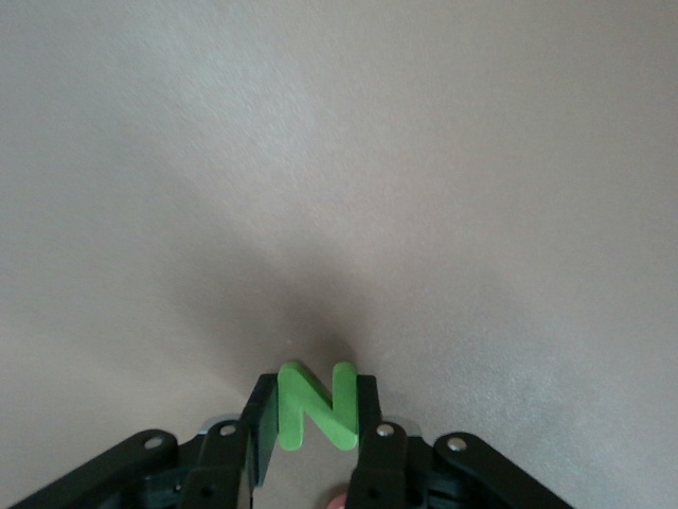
What's the range from the camera to the spot at column 517, row 347? Use mm.
Answer: 168 mm
What's the range from the camera to the spot at column 177, row 256? Use mm.
Answer: 162 mm
What's the range from the camera to the spot at column 552, row 313? Use mm.
Answer: 167 mm
